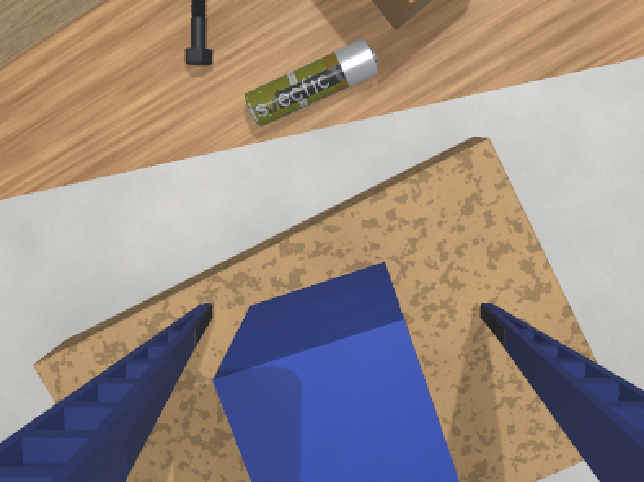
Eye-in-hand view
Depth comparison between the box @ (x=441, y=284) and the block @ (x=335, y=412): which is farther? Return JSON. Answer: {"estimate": "box"}
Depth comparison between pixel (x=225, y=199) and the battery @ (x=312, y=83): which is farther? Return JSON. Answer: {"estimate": "pixel (x=225, y=199)"}
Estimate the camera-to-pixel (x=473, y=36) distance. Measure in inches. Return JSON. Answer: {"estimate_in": 6.9}
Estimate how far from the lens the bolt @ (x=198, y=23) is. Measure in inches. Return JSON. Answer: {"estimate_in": 6.7}
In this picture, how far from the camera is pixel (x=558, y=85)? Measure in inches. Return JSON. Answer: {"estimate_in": 7.0}
